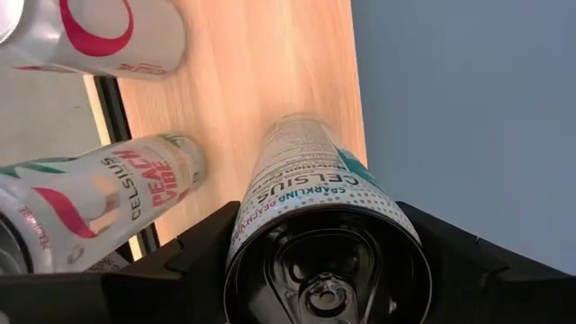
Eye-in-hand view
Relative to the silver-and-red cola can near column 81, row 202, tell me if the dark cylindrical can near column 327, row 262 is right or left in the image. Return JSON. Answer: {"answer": "right"}
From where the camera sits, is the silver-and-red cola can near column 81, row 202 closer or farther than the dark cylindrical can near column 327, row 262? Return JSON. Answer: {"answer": "farther"}
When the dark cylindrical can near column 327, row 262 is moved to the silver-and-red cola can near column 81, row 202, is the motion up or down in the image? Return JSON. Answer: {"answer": "up"}
